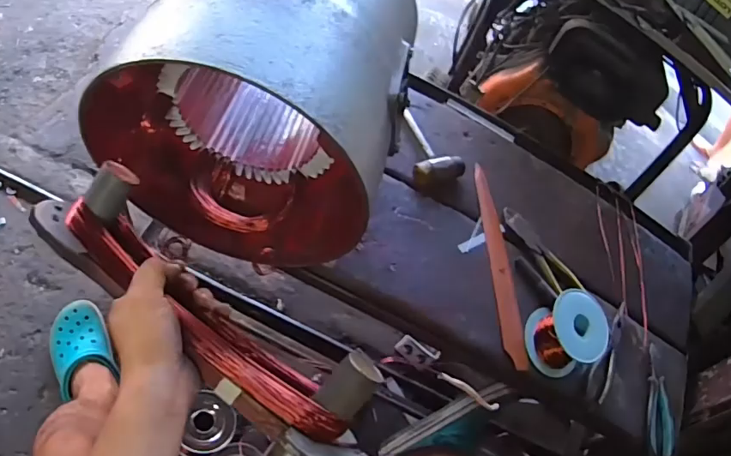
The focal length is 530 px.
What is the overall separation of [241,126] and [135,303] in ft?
1.078

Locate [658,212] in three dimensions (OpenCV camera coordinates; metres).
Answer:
(0.949, -0.055, 1.493)

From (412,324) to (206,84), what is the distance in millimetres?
398

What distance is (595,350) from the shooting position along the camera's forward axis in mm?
660

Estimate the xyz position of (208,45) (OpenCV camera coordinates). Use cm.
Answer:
(-11.6, -14.3, 38.1)

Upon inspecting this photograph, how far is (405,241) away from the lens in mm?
722

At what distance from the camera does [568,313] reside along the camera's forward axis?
656 mm

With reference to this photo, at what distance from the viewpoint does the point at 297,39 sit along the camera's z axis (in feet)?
1.373

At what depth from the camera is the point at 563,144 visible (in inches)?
42.77

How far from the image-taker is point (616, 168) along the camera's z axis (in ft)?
4.951

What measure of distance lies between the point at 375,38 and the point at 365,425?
0.737 metres

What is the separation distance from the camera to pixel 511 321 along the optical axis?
707 mm

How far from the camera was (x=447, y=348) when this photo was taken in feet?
2.272

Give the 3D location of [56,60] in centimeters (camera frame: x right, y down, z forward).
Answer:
(-80.2, -47.1, 119.2)

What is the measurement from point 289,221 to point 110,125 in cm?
22.9

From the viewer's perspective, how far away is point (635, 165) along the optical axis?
1562 millimetres
